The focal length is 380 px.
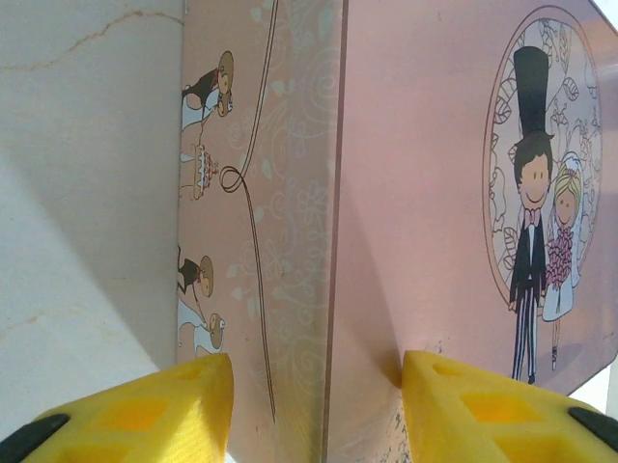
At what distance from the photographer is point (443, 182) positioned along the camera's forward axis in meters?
0.105

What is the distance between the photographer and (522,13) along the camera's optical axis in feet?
0.405

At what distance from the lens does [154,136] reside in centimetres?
12.8

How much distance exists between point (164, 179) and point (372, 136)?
0.257 feet

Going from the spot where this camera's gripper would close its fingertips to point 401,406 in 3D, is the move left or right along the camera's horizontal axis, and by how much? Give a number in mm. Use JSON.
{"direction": "right", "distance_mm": 22}

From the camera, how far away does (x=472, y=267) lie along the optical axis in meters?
0.116

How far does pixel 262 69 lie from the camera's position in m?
0.097

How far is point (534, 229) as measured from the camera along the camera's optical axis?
14.2 centimetres

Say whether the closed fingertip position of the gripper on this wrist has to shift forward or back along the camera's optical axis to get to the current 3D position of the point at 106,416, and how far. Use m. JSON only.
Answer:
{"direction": "back", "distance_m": 0.029}

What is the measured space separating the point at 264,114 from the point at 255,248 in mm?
34

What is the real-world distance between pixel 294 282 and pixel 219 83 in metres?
0.066

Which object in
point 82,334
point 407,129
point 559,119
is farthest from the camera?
point 559,119

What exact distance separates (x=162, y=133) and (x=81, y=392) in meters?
0.088

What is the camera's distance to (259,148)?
0.098 m

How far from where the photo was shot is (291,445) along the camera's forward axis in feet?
0.290

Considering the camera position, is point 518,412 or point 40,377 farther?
point 40,377

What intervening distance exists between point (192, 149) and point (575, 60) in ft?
0.517

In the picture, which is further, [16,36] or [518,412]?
[16,36]

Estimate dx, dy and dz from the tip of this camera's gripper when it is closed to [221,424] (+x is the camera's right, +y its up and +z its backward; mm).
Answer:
(-21, -8, 10)

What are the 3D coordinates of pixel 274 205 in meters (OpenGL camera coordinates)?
(-0.008, 0.006, -0.093)

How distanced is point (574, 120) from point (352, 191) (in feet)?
0.440

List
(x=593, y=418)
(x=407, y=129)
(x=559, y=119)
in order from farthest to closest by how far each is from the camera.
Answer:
(x=559, y=119) > (x=407, y=129) > (x=593, y=418)

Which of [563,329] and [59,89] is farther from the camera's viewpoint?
[563,329]

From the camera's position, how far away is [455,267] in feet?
0.363

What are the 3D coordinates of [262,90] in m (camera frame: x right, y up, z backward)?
(-0.012, 0.036, -0.097)

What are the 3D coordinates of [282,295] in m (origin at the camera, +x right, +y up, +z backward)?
(-0.006, -0.015, -0.091)

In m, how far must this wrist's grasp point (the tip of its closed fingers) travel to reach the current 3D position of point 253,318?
0.021
